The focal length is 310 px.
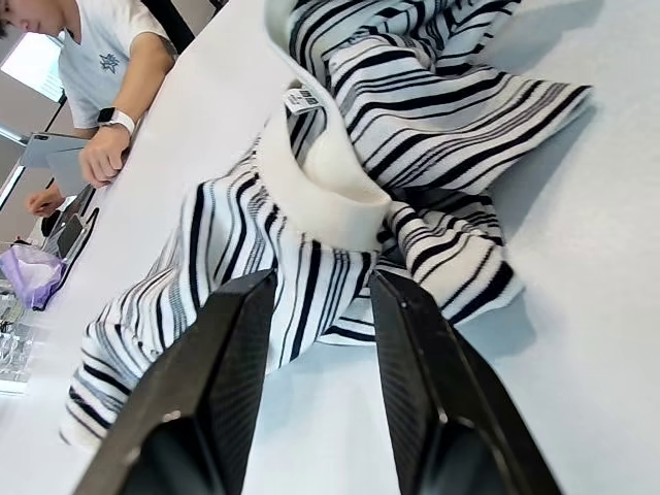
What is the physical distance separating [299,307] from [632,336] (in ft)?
0.366

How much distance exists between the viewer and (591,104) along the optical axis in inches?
4.97

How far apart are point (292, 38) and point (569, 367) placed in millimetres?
180

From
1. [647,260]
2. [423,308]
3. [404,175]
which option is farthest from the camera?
[404,175]

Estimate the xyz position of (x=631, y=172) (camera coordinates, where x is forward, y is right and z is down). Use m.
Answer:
(0.110, 0.106, -0.033)

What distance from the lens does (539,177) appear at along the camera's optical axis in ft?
0.414

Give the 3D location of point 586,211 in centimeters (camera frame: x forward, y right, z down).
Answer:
(11.3, 9.2, -1.9)

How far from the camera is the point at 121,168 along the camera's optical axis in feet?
2.132

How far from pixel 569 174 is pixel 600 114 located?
0.029 m

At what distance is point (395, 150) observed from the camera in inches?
5.48

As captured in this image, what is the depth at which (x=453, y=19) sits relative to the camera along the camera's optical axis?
163 millimetres

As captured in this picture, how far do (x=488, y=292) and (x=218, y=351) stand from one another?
0.088 meters

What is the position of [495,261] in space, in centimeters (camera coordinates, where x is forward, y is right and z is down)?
(10.6, 5.6, -0.1)

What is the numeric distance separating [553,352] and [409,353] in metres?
0.070

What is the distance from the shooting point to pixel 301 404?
0.493 feet

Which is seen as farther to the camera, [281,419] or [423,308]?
[281,419]

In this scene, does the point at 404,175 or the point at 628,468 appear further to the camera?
the point at 404,175

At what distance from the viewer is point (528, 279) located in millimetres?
114

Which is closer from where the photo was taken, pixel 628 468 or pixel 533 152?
pixel 628 468

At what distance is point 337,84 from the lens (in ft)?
0.480

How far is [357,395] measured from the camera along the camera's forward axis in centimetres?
13.5

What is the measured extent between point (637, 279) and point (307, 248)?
0.110 metres

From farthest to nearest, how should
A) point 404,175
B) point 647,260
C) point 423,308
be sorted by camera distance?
point 404,175 → point 647,260 → point 423,308
